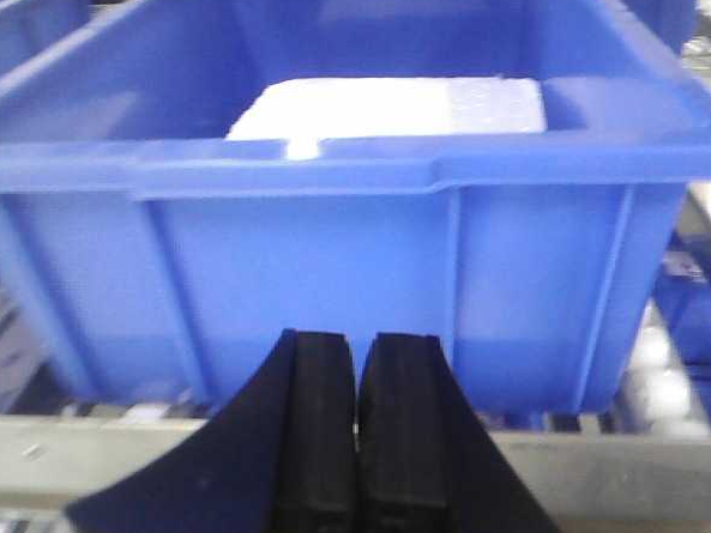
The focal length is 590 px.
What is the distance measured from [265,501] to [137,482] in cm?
1.5

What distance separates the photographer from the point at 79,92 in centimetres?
33.6

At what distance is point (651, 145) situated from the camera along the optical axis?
8.29 inches

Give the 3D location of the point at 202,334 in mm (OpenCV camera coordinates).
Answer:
(-81, 36, 314)

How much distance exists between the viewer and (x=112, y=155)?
23.4 centimetres

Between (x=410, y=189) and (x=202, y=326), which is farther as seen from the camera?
(x=202, y=326)

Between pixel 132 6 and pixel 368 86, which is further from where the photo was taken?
pixel 368 86

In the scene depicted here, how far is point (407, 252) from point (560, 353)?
0.332ft

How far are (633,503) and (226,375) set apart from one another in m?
0.216

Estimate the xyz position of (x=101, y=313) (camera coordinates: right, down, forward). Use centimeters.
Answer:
(-13.4, 2.5, 31.3)

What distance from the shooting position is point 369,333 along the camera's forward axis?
0.984 ft

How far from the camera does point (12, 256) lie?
0.285 meters

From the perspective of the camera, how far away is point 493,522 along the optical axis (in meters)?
0.071

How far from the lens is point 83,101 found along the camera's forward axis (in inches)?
13.38

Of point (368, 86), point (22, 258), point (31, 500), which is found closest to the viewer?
point (22, 258)

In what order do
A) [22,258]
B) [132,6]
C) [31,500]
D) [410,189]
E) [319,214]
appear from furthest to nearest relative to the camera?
[132,6]
[31,500]
[22,258]
[319,214]
[410,189]

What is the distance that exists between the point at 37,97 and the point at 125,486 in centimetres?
29.4

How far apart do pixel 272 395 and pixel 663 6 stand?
2.091ft

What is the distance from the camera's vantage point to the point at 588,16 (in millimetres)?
377

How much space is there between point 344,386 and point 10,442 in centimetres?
30.4

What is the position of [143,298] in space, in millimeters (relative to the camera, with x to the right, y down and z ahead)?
(-109, 17, 302)

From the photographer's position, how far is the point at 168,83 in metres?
0.459
